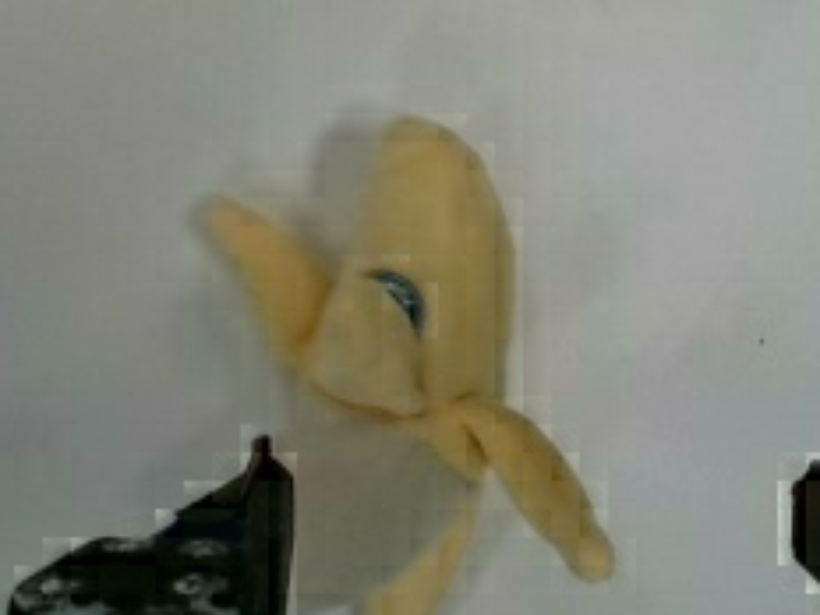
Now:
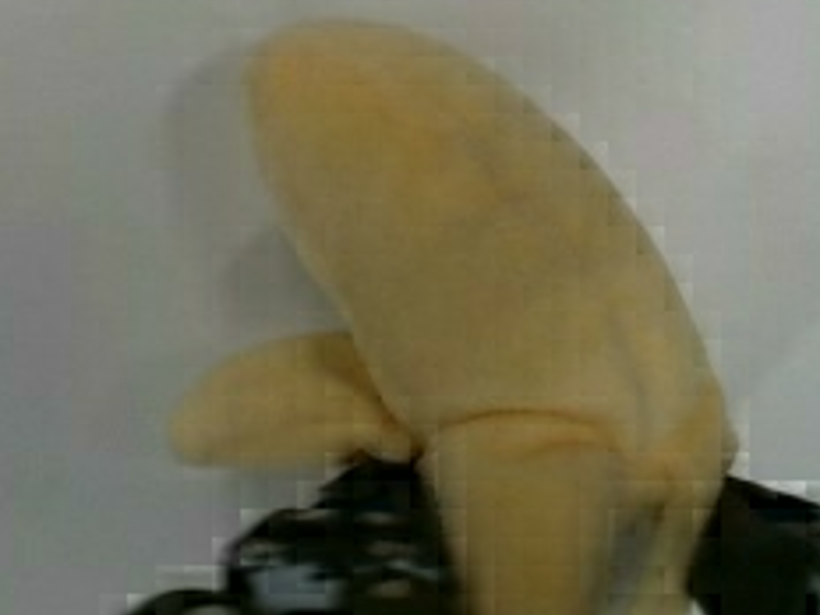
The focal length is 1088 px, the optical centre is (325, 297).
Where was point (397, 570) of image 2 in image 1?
on the gripper
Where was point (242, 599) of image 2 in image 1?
on the gripper
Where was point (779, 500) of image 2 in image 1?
on the gripper
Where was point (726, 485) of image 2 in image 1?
on the gripper
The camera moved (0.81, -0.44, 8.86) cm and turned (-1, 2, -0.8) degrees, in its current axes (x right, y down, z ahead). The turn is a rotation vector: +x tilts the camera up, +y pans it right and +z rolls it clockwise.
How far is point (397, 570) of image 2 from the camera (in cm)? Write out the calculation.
In image 1: it moves with the camera, so can't triangulate
Estimated depth ≈ 11.6 cm
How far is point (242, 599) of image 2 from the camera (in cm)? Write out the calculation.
In image 1: it moves with the camera, so can't triangulate
Estimated depth ≈ 11.1 cm
